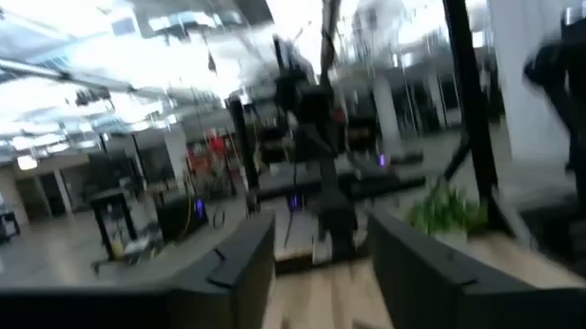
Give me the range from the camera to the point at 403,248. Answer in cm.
Roughly 7.7 cm.

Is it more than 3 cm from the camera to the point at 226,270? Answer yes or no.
Yes.

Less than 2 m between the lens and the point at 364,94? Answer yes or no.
No.

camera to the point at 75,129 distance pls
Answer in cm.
Roughly 494.7 cm.

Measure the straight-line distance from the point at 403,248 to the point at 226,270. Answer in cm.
Roughly 4.4 cm.

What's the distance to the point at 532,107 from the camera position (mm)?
Roughly 3757 mm.

